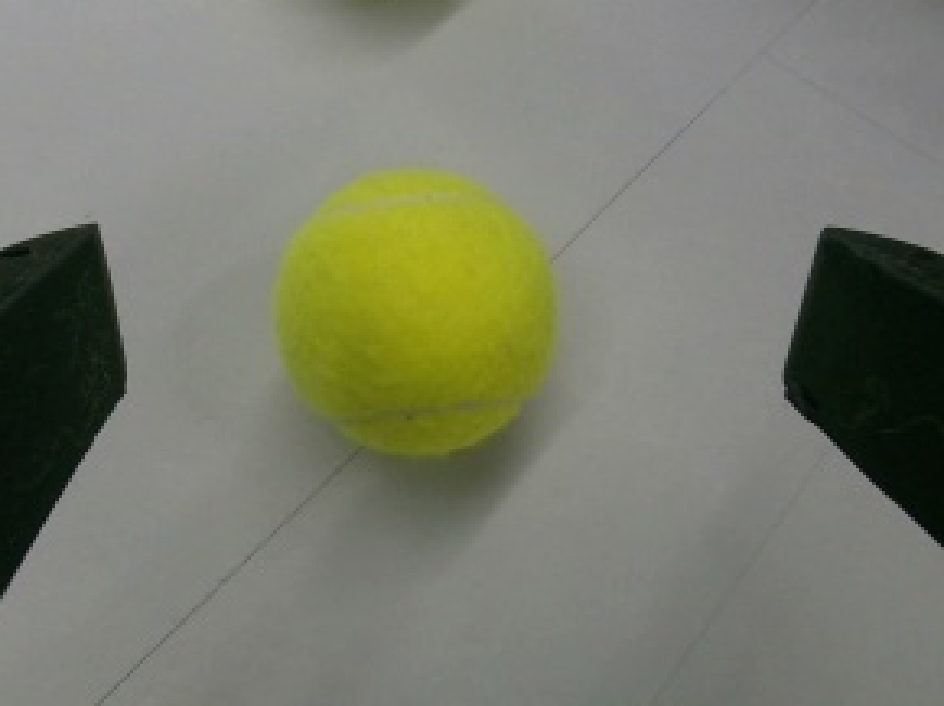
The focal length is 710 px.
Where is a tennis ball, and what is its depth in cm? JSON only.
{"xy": [418, 278], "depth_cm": 13.8}
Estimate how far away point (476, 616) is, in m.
0.167
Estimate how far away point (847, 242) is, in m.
0.083
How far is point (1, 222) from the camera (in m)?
0.211
